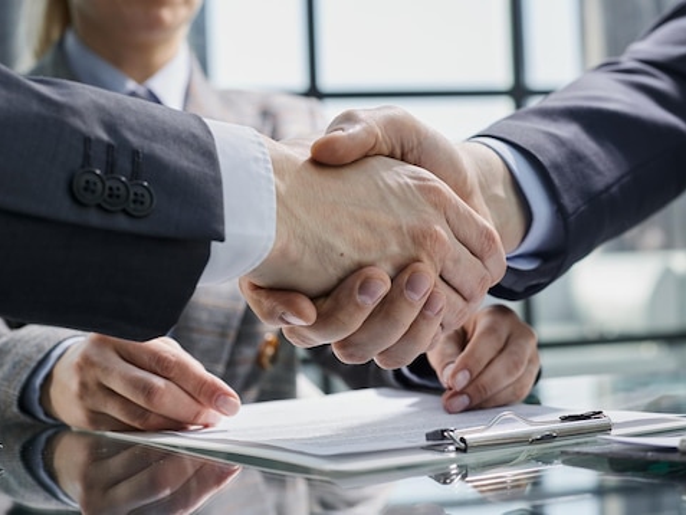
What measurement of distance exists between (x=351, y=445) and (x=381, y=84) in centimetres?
307

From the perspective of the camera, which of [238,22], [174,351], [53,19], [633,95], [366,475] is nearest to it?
[366,475]

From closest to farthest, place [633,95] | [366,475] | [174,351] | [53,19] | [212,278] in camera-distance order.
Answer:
[366,475], [212,278], [174,351], [633,95], [53,19]

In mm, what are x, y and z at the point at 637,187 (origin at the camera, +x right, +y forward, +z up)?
(311, 1150, 74)

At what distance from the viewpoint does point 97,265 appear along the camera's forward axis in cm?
67

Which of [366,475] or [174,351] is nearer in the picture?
[366,475]

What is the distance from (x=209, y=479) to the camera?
60 centimetres

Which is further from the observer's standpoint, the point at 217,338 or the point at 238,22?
the point at 238,22

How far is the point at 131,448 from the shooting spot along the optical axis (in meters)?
0.76

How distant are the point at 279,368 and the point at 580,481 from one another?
1045mm

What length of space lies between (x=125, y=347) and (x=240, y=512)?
437 millimetres

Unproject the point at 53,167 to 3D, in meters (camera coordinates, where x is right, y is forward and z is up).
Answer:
(-0.17, 0.65, 0.05)

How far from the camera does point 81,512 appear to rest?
52 cm

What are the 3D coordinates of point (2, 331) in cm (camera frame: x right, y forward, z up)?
(-39, 126, -8)

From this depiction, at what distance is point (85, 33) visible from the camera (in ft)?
5.62

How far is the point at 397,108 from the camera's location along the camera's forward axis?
3.28 feet

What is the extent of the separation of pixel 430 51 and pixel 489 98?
264 mm

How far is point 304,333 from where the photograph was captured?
0.92m

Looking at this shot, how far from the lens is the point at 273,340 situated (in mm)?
1550

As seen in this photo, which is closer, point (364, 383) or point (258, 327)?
point (364, 383)

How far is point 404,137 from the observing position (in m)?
1.00

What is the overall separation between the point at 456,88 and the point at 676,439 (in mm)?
3196

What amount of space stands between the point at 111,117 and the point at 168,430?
0.27m
